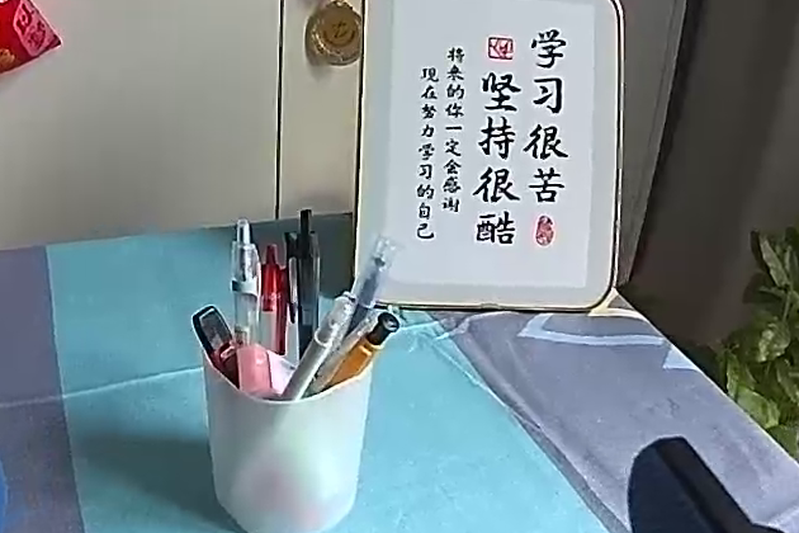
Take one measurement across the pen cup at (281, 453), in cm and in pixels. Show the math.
Actual size ≈ 7.0 cm
Edge pixels: (211, 451), (360, 457)
Size in the image = √((360 - 211)² + (457 - 451)²) = 149 px
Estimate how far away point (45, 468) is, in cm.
38.8
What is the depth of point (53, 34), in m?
0.719
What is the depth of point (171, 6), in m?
0.748
